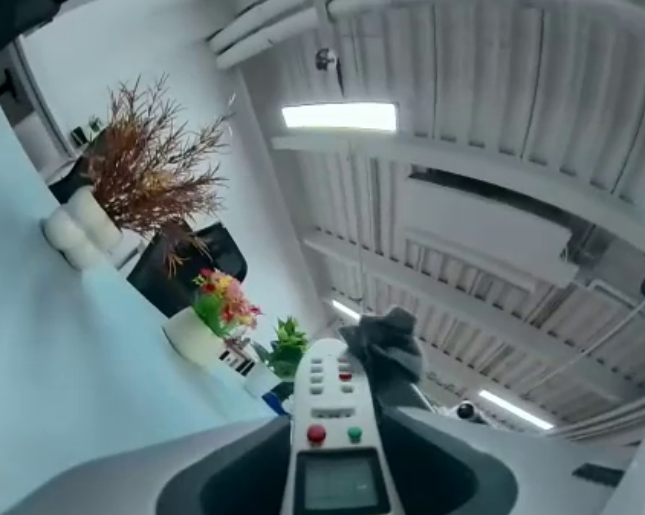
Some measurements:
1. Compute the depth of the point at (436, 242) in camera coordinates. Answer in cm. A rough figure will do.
It's about 253cm away.
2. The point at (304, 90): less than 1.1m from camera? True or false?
False.
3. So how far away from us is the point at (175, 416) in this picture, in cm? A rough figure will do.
Close to 20cm.
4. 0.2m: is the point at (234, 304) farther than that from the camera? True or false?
True.
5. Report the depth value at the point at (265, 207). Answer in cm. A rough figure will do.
About 363cm from the camera.
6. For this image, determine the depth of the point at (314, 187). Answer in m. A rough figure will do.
About 3.80m from the camera.
